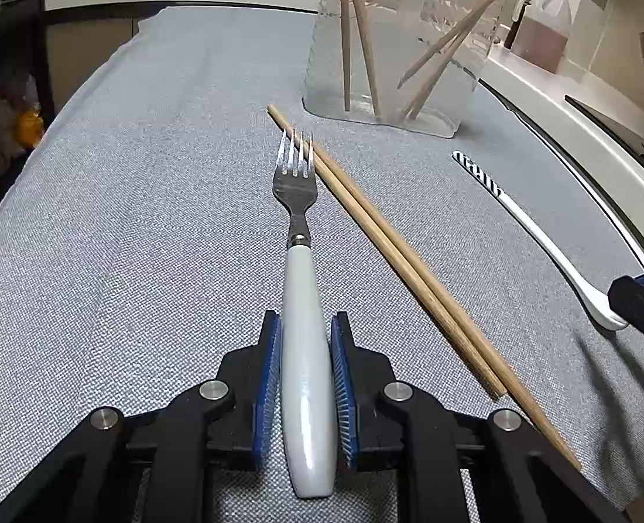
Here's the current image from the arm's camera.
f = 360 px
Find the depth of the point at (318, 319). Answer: 5 inches
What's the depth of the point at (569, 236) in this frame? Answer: 9 inches
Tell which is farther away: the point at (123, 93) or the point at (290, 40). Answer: the point at (290, 40)
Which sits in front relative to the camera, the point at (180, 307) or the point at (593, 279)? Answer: the point at (180, 307)
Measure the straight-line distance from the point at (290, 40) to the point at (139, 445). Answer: 19 inches
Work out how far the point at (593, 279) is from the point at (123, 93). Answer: 15 inches
